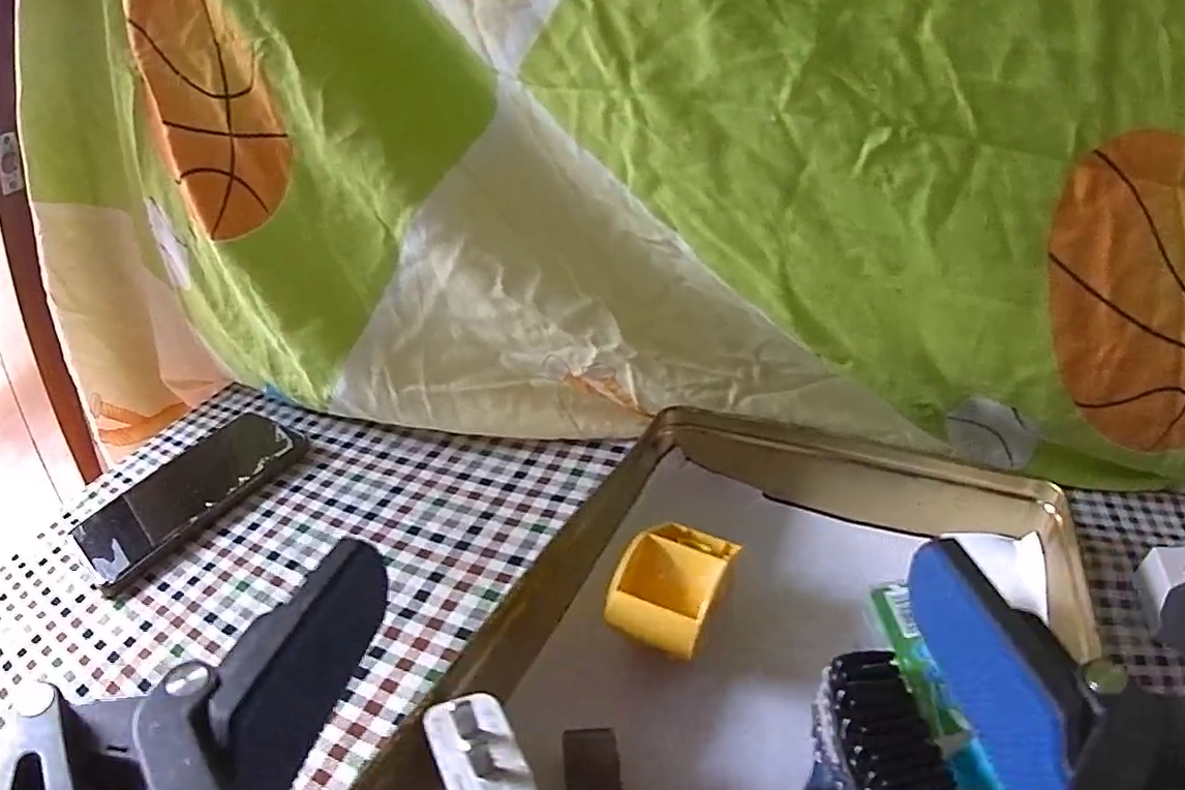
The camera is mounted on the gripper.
<question>Width across the yellow toy near <672, 569>, please. Answer in cm.</question>
<answer>about 3.4 centimeters</answer>
